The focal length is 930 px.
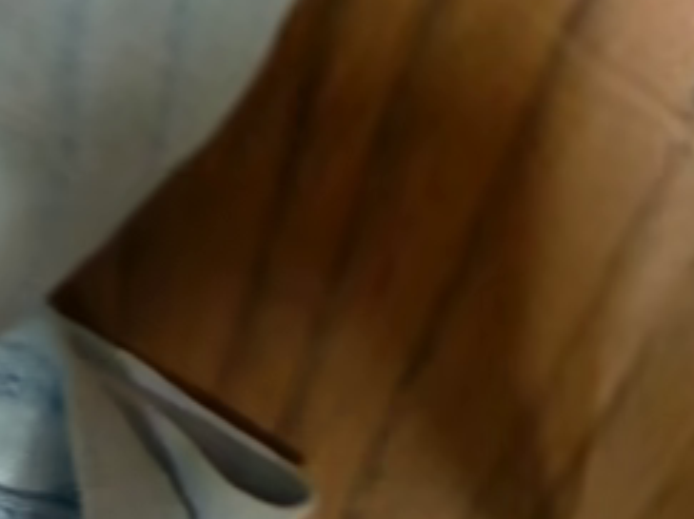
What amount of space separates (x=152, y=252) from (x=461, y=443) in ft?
0.12

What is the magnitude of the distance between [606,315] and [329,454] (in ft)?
0.11

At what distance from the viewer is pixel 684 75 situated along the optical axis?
0.258ft

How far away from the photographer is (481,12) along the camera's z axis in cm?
7.7

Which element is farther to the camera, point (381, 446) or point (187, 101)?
point (381, 446)

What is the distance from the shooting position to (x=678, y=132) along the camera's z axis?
8.1cm

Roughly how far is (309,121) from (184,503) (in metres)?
0.04

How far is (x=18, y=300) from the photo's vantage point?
2.88 inches

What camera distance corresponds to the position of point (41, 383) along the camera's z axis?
8.7cm

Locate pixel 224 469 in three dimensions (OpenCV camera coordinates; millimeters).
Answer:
(-13, 22, 95)

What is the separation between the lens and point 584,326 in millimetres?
91

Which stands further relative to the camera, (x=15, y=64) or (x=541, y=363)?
(x=541, y=363)

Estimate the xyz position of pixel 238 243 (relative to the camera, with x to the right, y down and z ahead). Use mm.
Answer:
(-10, -1, 87)

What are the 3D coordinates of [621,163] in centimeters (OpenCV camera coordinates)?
(2.4, -0.8, 8.3)

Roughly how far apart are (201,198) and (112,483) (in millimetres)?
28

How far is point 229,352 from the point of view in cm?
9.4

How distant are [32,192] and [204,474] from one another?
0.121 feet

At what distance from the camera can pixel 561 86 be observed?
7.9cm

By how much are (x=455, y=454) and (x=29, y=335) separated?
0.05m

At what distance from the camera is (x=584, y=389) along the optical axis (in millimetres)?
94
